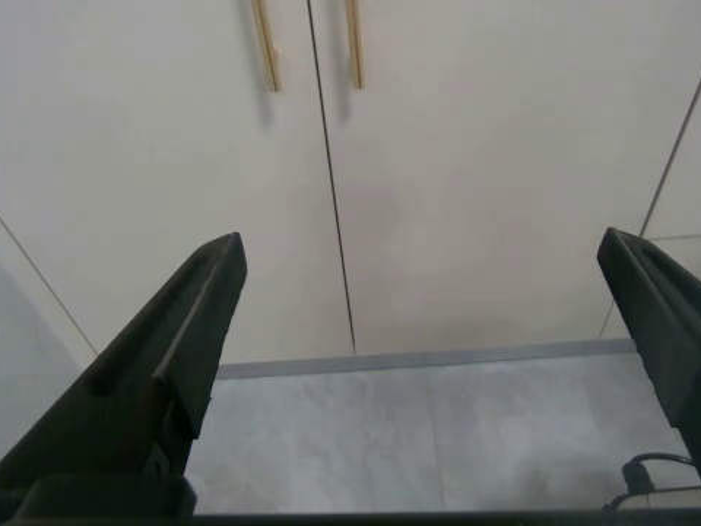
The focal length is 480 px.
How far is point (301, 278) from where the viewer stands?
26.95 inches

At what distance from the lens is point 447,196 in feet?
1.92

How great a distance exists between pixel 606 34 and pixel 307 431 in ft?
2.26

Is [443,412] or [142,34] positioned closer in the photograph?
[142,34]

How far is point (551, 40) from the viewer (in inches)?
18.03

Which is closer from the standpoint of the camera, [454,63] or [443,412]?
[454,63]

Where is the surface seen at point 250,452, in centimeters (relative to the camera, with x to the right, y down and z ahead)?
(-16.0, 30.4, 77.6)

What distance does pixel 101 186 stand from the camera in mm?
592

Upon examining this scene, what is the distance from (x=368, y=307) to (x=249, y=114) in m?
0.34

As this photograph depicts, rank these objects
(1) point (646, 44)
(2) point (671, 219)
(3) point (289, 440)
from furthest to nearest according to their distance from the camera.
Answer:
(3) point (289, 440), (2) point (671, 219), (1) point (646, 44)

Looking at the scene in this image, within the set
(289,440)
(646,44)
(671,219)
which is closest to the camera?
(646,44)

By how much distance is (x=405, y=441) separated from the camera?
76.1cm

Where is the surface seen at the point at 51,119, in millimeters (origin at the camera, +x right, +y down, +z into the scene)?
(-319, -154, 537)

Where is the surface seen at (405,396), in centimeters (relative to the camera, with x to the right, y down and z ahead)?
(9.5, 23.0, 81.6)

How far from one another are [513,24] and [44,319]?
2.353 ft

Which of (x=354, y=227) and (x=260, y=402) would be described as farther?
(x=260, y=402)

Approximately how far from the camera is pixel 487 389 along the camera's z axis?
0.81 meters

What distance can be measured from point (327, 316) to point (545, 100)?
0.43 metres

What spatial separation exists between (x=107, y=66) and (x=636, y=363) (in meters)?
0.91

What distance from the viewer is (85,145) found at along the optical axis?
55.5 centimetres

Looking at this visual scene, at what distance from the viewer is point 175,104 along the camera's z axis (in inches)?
20.34

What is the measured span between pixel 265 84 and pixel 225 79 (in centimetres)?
3.9

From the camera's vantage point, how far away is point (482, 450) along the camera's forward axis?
0.74 meters
